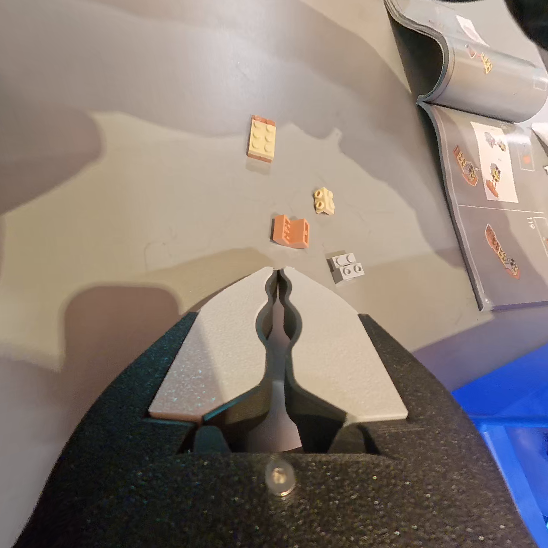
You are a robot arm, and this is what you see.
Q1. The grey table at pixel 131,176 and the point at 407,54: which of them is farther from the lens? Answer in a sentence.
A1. Measured from the camera, the farther of the grey table at pixel 131,176 and the point at 407,54 is the point at 407,54.

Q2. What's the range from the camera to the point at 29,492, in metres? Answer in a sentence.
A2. Relative to the camera, the point at 29,492 sits at a depth of 0.100 m.

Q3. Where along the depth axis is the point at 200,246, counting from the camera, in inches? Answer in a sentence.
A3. From where the picture was taken, the point at 200,246 is about 6.0 in away.

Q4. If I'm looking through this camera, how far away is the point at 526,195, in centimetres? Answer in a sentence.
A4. The distance between the lens and the point at 526,195 is 26.0 cm.

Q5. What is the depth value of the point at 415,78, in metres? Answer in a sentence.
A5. The point at 415,78 lies at roughly 0.267 m from the camera.

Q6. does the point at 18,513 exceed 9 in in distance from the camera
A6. nope

